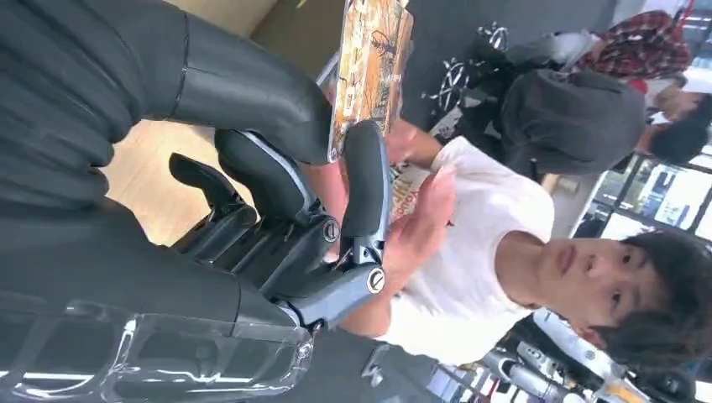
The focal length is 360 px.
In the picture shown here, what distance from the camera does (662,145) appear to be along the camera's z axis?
1.72 m

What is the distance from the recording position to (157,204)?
0.43 meters

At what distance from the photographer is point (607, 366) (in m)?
1.46

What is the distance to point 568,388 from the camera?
150.5cm

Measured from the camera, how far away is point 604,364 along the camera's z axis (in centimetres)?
146.6

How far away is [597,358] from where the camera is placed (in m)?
1.48

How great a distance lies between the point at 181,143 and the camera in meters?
0.42
